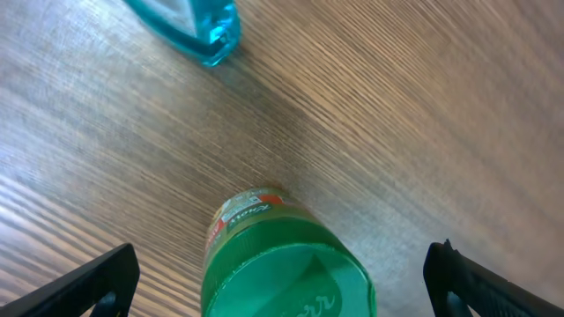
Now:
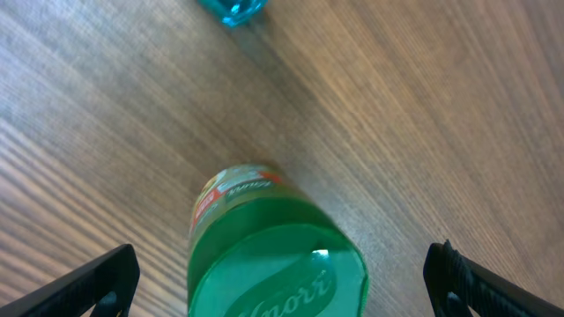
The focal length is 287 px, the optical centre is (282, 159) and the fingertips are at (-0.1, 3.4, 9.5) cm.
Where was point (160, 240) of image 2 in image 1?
[180, 275]
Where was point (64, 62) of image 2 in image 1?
[71, 128]
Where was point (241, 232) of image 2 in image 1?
[243, 257]
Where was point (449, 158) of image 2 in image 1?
[455, 146]
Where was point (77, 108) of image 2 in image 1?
[88, 167]
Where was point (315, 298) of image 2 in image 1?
[323, 312]
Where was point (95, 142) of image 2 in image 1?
[108, 194]
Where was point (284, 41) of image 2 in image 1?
[263, 68]
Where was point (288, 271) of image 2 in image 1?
[290, 291]
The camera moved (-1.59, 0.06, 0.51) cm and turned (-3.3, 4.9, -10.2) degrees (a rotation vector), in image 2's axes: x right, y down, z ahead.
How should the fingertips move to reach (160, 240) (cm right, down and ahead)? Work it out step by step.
Match in image 1: (180, 275)
Lens distortion: small
Without the rotation = (180, 275) rotated by (3.3, -4.9, 10.2) degrees = (136, 238)
Parallax in x = 136 - 160 = -24 px
Pixels from centre = 136 - 282 = -146 px
Depth = (focal length * move right - pixels from centre * move ahead) / parallax = (287 * (-1.59) - (-146) * 0.51) / (-24) = (-456.33 - (-74.46)) / (-24) = -381.87 / (-24) = 15.9 cm
Right of the camera = (x - centre x) * depth / focal length = (160 - 282) * 15.9 / 287 = -6.8 cm
Down from the camera = (y - centre y) * depth / focal length = (240 - 159) * 15.9 / 287 = 4.5 cm
From the fingertips = (right, down, depth) - fingertips = (-6.8, 4.5, 15.9) - (-0.1, 3.4, 9.5) = (-6.7, 1.1, 6.4) cm
Between the fingers? no
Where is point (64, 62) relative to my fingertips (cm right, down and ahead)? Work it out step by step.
Match in image 1: (71, 128)
Lens distortion: small
Without the rotation = (71, 128) rotated by (3.3, -4.9, 10.2) degrees = (39, 66)
Parallax in x = 39 - 64 = -25 px
Pixels from centre = 39 - 282 = -243 px
Depth = (focal length * move right - pixels from centre * move ahead) / parallax = (287 * (-1.59) - (-243) * 0.51) / (-25) = (-456.33 - (-123.93)) / (-25) = -332.4 / (-25) = 13.3 cm
Right of the camera = (x - centre x) * depth / focal length = (64 - 282) * 13.3 / 287 = -10.1 cm
Down from the camera = (y - centre y) * depth / focal length = (62 - 159) * 13.3 / 287 = -4.5 cm
From the fingertips = (right, down, depth) - fingertips = (-10.1, -4.5, 13.3) - (-0.1, 3.4, 9.5) = (-10.0, -7.9, 3.8) cm
Between the fingers? no
